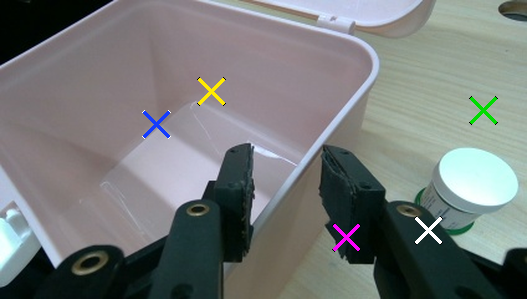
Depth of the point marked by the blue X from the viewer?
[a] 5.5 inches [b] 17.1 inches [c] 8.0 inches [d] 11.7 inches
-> d
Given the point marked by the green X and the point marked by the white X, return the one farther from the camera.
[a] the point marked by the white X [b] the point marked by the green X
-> b
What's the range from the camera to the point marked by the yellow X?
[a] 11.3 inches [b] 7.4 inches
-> a
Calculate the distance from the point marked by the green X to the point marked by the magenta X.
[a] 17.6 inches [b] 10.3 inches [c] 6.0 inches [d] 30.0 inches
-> b
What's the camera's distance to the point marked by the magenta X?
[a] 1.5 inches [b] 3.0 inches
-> b
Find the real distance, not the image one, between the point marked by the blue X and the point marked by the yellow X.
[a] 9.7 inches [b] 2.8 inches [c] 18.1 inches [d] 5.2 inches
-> b
